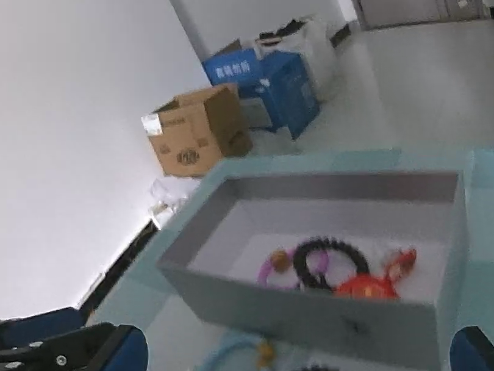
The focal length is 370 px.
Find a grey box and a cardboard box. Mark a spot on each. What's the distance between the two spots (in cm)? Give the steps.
Grey box: pixel (254, 215), depth ≈ 29.8 cm
Cardboard box: pixel (200, 127), depth ≈ 96.7 cm
Offset across the image ≈ 33.7 cm
Depth offset = 96.7 − 29.8 = 66.9 cm
Straight-line distance = √(offset across the image² + depth offset²) = √(33.7² + 66.9²) = 74.9 cm
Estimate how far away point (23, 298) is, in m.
0.800
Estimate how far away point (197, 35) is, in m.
1.247
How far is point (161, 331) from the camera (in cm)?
27.1
